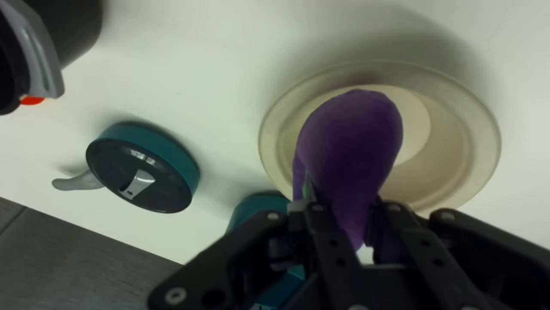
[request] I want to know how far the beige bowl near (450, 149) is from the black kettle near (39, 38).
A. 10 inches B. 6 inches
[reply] A. 10 inches
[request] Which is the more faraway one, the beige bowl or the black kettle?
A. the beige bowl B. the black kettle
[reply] A. the beige bowl
